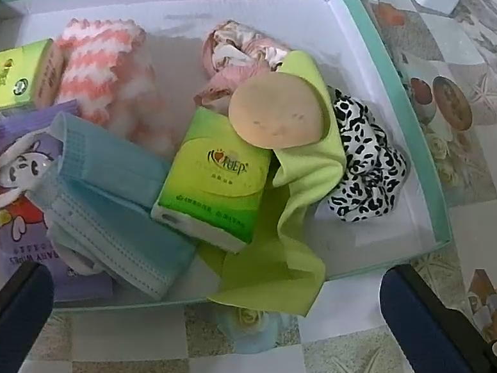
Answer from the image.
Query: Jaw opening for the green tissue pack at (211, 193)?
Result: The green tissue pack at (211, 193) has a width of 1.8 in.
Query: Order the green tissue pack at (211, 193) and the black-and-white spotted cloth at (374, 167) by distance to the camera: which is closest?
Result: Of the green tissue pack at (211, 193) and the black-and-white spotted cloth at (374, 167), the camera is closer to the green tissue pack.
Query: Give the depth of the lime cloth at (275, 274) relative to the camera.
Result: In this image, the depth of the lime cloth at (275, 274) is roughly 7.7 in.
